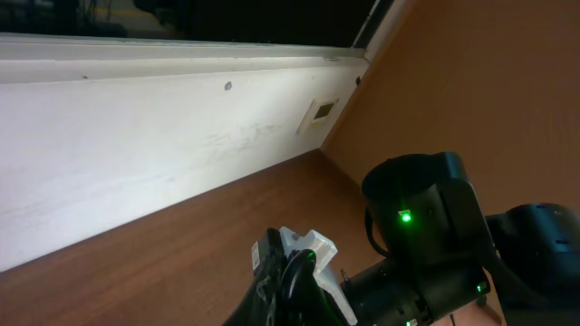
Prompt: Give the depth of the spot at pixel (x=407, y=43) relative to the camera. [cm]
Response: 86.4

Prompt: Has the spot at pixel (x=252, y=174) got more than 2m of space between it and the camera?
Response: No

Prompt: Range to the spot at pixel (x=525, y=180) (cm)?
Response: 75.6

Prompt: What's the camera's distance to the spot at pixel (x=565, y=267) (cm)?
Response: 17.4

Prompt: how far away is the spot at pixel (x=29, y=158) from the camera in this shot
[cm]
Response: 38.9

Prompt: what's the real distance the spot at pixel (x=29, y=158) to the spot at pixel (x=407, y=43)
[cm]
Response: 91.0

